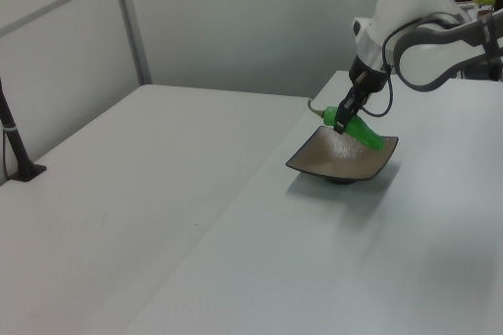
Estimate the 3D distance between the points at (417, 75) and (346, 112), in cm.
22.1
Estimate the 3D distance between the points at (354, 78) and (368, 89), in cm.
3.6
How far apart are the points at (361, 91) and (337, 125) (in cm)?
10.4
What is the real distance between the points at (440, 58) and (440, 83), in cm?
4.6
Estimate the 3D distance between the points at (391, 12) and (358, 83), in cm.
15.9
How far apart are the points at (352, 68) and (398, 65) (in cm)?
17.9
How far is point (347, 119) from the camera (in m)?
1.174
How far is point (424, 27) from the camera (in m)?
0.960
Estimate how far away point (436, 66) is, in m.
0.943
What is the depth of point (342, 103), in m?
1.146
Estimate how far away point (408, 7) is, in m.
0.995
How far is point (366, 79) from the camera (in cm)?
112.1
